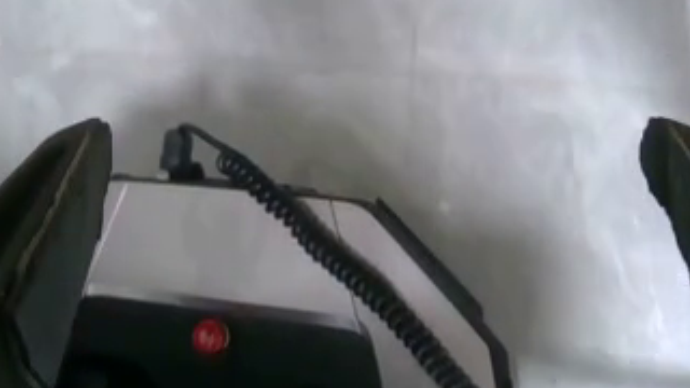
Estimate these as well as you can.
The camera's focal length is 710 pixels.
Q1. Depth to point (x=324, y=147), please.
A1. 81.2 cm

Q2. From point (x=481, y=108), how far is point (x=484, y=210)?
A2. 11.1 cm

Q3. From this vantage point, how far off is point (x=341, y=298)?
A3. 54.5 cm

